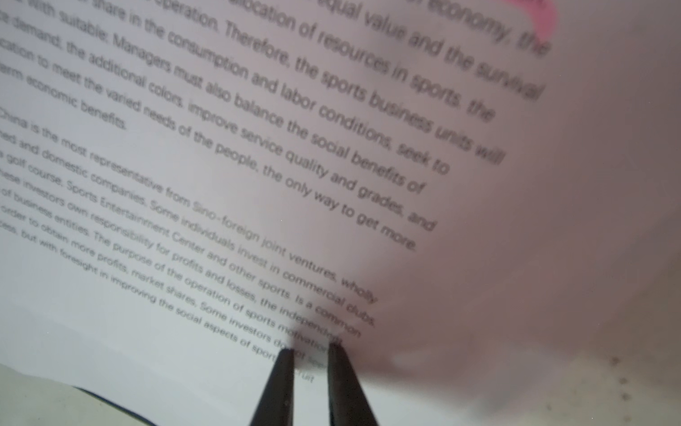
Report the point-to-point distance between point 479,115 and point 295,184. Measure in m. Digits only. 0.043
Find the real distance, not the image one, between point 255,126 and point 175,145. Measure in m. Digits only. 0.023
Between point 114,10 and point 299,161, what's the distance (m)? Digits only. 0.054
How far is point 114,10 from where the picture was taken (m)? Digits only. 0.062
